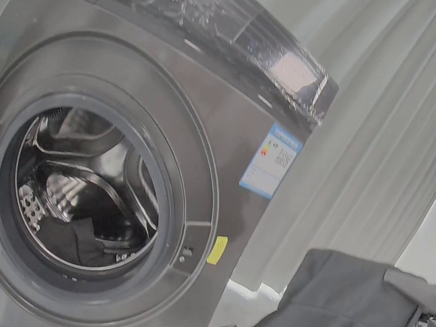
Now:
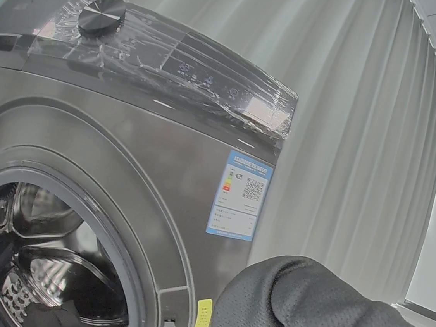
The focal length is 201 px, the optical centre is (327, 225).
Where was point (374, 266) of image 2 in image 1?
[360, 247]
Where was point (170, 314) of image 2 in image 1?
[190, 243]
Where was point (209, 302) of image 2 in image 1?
[225, 240]
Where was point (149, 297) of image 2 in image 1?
[178, 226]
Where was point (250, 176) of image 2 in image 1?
[284, 147]
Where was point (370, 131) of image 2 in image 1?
[392, 122]
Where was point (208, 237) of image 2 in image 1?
[239, 188]
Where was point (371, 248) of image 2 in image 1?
[362, 229]
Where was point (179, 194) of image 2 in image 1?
[226, 149]
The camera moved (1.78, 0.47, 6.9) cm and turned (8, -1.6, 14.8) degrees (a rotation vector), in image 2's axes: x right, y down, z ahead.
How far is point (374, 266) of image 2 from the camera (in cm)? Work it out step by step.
Same point in image 1: (360, 247)
Lens distortion: small
Corrected for the turn = (360, 247) rotated by (-8, 1.6, -14.8) degrees = (375, 266)
Disparity in x = 375 - 374 = 1 px, too small to triangulate
Estimated depth ~ 146.3 cm
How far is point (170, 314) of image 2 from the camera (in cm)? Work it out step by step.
Same point in image 1: (190, 243)
Lens distortion: too large to triangulate
Estimated depth ~ 21.5 cm
